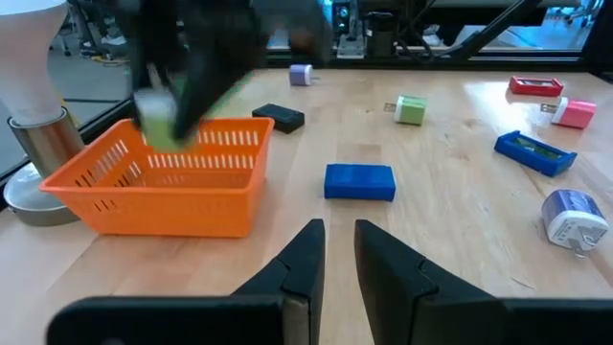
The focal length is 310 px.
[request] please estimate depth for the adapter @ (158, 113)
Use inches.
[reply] 7.4 inches.
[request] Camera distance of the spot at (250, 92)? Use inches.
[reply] 19.8 inches.
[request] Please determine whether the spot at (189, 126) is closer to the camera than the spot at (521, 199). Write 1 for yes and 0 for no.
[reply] 1
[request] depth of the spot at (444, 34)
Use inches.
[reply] 34.5 inches.
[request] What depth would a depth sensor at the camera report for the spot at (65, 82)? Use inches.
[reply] 121.4 inches.
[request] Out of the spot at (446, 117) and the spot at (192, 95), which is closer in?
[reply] The spot at (192, 95).
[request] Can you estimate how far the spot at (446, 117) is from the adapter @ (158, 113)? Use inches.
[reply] 14.0 inches.
